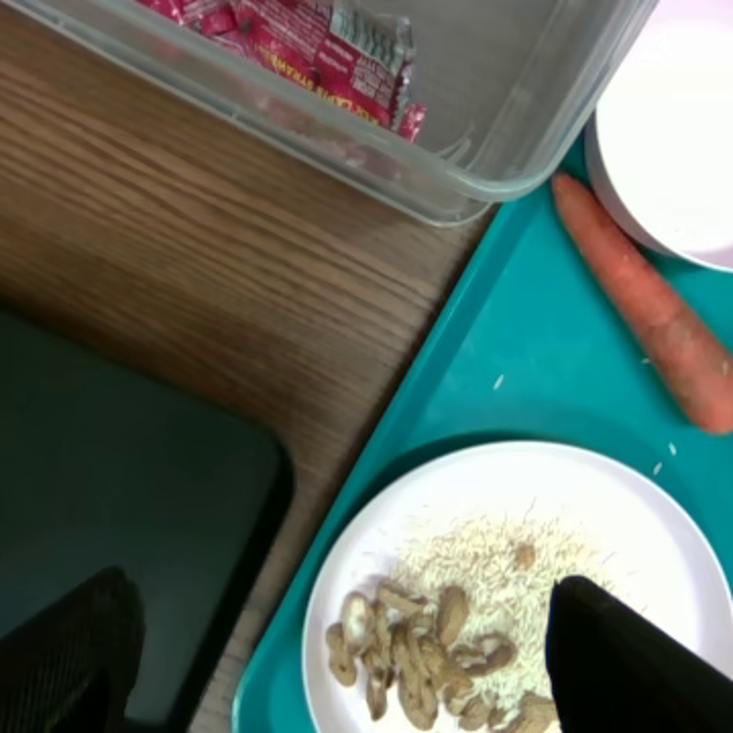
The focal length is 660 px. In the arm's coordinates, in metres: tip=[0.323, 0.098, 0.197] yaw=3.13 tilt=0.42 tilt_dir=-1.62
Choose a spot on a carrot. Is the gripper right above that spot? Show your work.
Carrot: pixel (693, 359)
Spot straight below the gripper: (339, 428)
Offset right in the picture ~ 0.145 m
Offset up in the picture ~ 0.033 m
Picture right, in the arm's axes = (cos(yaw), sin(yaw)) = (cos(3.13), sin(3.13)) = (-1.000, 0.012)
Picture up, in the arm's axes = (-sin(yaw), cos(yaw)) = (-0.012, -1.000)
Move = offset right * picture right + offset up * picture up = 0.145 * (-1.000, 0.012) + 0.033 * (-0.012, -1.000) = (-0.145, -0.031) m
Goal = tip + move = (0.323, 0.098) + (-0.145, -0.031) = (0.178, 0.067) m
Distance to move = sqrt((-0.145)**2 + (-0.031)**2) = 0.148 m
Lined up (within 0.02 m)? 0.148 >= 0.02, so no
